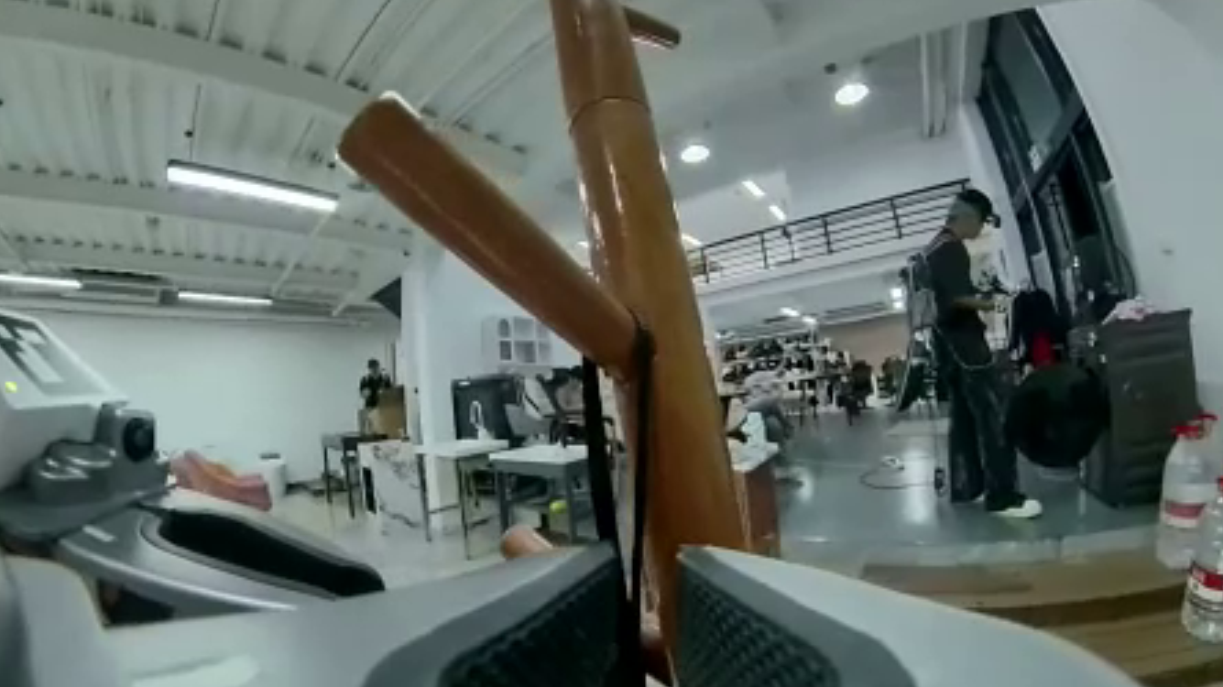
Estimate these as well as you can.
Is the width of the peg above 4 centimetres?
No.
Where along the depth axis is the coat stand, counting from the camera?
12.9 centimetres.
